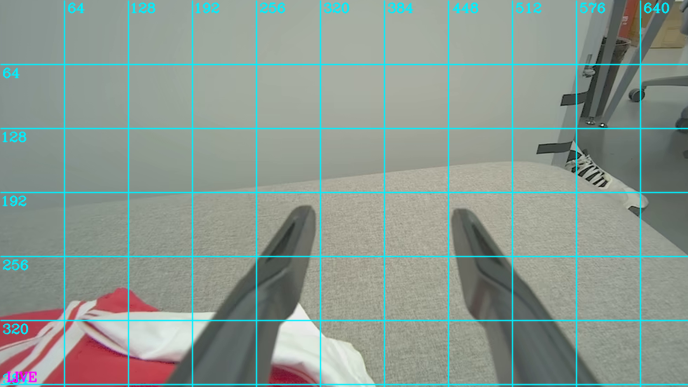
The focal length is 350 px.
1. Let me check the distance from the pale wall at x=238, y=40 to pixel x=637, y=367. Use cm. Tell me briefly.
~53.0cm
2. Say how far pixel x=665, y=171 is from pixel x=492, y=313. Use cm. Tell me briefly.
Estimated: 133.8cm.
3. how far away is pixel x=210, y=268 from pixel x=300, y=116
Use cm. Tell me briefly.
About 31.3cm, straight-line.
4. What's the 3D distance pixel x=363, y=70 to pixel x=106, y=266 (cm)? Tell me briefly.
I get 38.2cm.
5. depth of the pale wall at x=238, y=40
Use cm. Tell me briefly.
That's 47.5cm.
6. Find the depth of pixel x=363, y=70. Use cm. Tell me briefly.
49.4cm.
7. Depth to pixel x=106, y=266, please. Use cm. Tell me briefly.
28.9cm or so.
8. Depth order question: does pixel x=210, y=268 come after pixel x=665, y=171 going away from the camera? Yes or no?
no
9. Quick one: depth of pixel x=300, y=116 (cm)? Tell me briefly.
Pixel x=300, y=116 sits about 53.5cm away.
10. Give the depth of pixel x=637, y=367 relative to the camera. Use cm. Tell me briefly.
Roughly 19.1cm from the viewpoint.
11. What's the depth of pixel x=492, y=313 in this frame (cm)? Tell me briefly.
Depth: 7.3cm.
